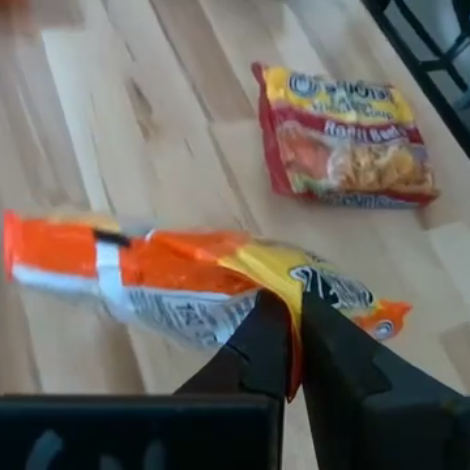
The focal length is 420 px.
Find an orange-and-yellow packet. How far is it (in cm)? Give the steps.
Position in the image: (178, 280)
Opposite edges: (174, 338), (220, 232)
Apparent span = sqrt((220 - 174)^2 + (338 - 232)^2) = 116 px
Actual span: about 3.3 cm
Depth = focal length * actual span / apparent span = 420 * 3.3 / 116 = 11.9 cm
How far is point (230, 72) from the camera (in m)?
0.333
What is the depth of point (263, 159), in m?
0.301
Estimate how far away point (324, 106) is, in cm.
30.1
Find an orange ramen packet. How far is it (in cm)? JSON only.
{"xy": [342, 141], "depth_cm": 28.6}
